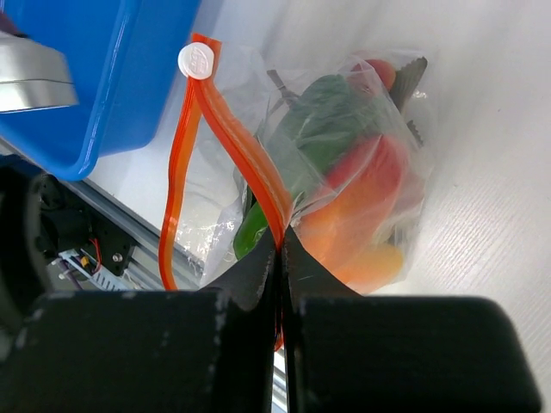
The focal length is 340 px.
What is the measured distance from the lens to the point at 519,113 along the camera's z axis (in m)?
0.30

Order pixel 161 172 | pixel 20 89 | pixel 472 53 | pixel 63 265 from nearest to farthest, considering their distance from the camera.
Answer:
1. pixel 20 89
2. pixel 472 53
3. pixel 161 172
4. pixel 63 265

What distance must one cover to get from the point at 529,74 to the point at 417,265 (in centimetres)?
20.9

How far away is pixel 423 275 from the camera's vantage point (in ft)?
1.16

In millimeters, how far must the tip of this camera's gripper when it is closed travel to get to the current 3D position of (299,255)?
35

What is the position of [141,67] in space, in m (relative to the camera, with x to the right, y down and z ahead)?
(-0.159, -0.156, 0.363)

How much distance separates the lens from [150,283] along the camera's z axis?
0.51 metres

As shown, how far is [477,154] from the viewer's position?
31.4 centimetres

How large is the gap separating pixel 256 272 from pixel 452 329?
7.7cm

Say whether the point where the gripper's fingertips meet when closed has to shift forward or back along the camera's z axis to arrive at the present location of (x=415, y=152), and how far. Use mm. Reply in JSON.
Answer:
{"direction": "forward", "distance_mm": 179}

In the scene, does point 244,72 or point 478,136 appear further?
point 244,72

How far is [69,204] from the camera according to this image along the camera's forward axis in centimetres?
52.9

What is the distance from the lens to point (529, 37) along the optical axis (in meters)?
0.29

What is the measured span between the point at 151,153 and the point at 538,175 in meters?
0.47

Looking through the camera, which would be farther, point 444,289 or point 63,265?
point 63,265

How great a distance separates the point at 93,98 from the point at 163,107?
0.436 ft

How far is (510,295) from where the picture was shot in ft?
1.08

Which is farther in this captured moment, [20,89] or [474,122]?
[474,122]

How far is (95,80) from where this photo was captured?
50.1 centimetres

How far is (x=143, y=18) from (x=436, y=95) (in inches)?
12.31

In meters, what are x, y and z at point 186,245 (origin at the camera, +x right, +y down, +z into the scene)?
(-0.138, 0.057, 0.468)

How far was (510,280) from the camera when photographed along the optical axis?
12.85 inches

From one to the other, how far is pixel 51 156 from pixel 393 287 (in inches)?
16.41

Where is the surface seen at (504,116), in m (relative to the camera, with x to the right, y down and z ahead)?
(0.207, -0.083, 0.301)

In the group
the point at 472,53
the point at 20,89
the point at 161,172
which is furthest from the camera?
the point at 161,172

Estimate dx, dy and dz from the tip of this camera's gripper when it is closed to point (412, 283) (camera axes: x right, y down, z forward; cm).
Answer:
(14.5, 6.9, 20.8)

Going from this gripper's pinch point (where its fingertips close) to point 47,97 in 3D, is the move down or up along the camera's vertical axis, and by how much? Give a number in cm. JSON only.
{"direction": "up", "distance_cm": 6.4}
